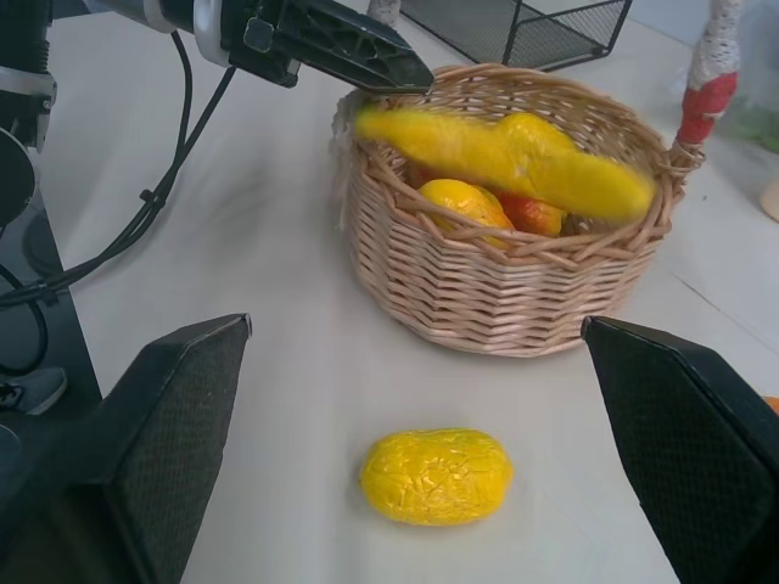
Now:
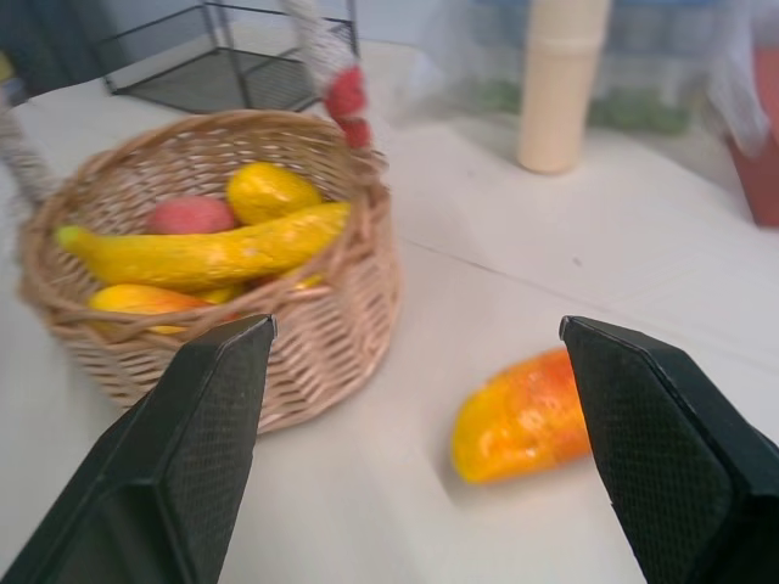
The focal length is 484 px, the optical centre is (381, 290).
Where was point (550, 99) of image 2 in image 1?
out of view
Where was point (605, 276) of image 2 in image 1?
out of view
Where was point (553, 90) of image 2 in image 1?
out of view
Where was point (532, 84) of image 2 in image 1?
out of view
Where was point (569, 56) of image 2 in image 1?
out of view
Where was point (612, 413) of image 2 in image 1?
on the gripper
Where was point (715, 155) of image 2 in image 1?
out of view
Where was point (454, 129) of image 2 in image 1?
hidden
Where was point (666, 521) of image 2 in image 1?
on the gripper
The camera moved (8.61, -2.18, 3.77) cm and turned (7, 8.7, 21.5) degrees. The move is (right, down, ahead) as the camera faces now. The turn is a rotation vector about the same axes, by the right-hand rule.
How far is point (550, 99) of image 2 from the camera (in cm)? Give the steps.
In image 1: out of view, so can't triangulate
Estimated depth: about 39.2 cm
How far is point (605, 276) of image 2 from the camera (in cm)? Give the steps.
In image 1: out of view, so can't triangulate
Estimated depth: about 33.8 cm
